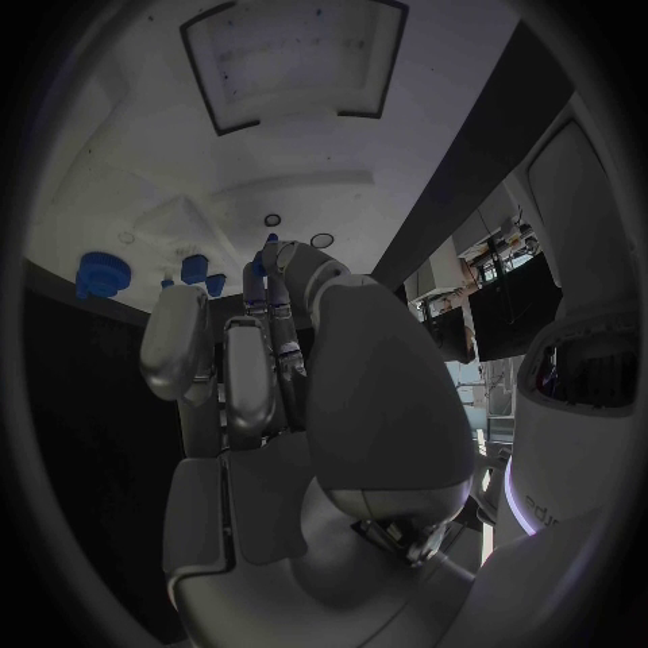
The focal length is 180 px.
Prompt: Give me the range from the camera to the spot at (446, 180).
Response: 4.2 inches

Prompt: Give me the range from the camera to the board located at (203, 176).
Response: 3.2 inches

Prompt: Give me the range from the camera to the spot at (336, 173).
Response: 4.0 inches

